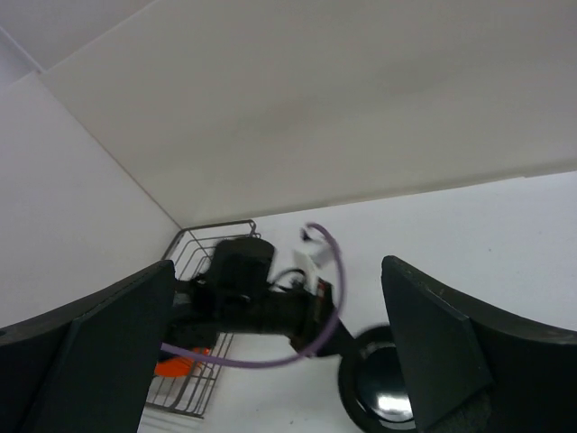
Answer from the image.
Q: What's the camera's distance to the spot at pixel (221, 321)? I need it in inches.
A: 15.4 inches
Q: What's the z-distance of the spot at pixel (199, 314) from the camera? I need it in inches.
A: 15.1 inches
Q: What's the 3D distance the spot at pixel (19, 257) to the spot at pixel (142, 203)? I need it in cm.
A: 35.0 centimetres
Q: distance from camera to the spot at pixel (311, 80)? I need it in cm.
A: 65.8 centimetres
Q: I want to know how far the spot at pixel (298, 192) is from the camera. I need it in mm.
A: 883 millimetres
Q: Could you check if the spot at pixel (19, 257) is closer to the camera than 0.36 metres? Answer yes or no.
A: no
